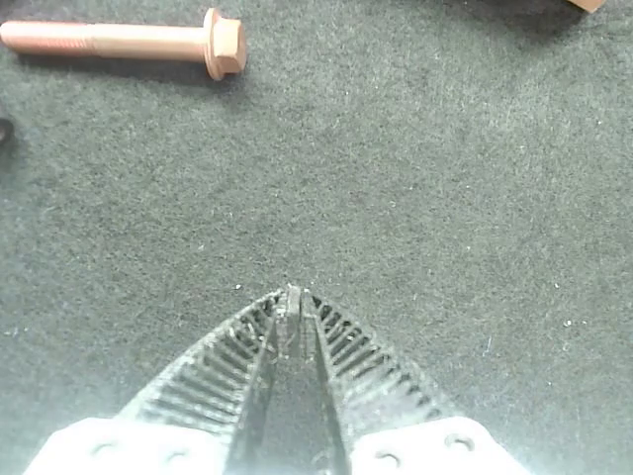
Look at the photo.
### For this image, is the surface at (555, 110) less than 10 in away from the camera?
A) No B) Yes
B

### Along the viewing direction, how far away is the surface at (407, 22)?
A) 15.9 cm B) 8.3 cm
A

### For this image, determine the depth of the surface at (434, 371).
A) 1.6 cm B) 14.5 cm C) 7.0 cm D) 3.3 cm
B

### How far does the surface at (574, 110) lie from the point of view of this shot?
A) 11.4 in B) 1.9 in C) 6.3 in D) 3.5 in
C

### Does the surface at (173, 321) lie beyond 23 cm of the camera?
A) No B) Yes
A

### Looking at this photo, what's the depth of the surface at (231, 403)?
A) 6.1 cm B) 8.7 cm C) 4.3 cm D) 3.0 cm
B

